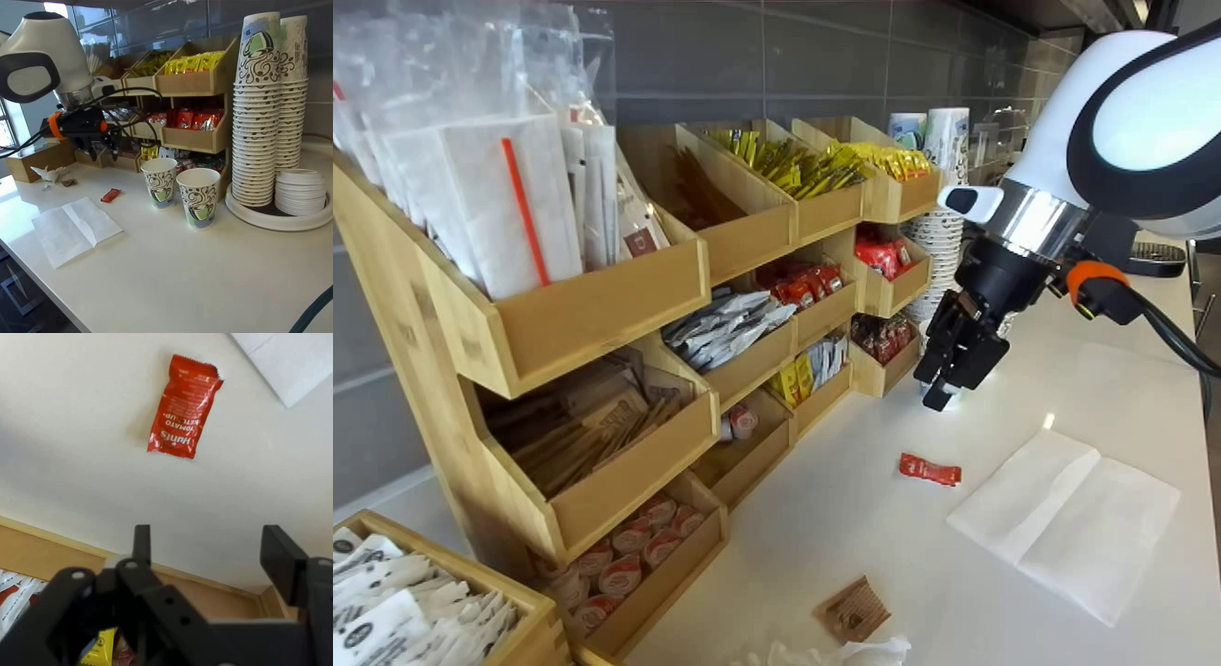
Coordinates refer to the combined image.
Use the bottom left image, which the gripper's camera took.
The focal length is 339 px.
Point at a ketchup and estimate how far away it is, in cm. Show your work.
Position in the image: (185, 407)
Edge pixels: (172, 455), (199, 361)
Size in pixels = sqrt((199 - 172)**2 + (455 - 361)**2) = 98 px
Real size ~ 6.4 cm
Depth = focal length * real size / size in pixels = 339 * 6.4 / 98 = 22.1 cm
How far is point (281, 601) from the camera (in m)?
0.367
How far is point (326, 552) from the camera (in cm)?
33.9
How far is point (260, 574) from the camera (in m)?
0.360
